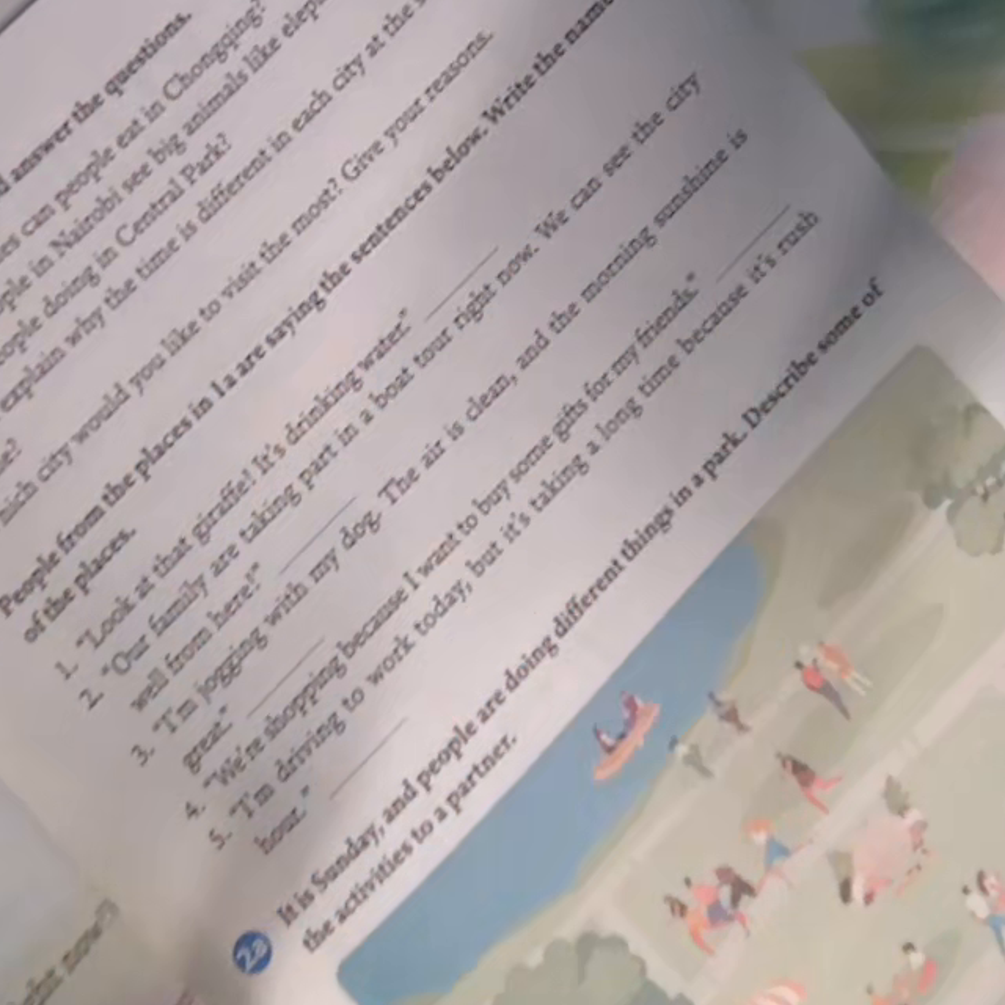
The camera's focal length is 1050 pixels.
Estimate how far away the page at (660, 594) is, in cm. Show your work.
Physical size ≈ 16.8 cm
Endpoints: (211, 1004), (990, 295)
Size in the image = √((990 − 211)² + (1004 − 295)²) = 1053 px
Distance = focal length × physical size ÷ size in the image = 1050 × 16.8 ÷ 1053 = 16.8 cm
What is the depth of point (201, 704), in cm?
16.3
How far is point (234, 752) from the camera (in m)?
0.163
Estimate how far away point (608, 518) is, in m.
0.172
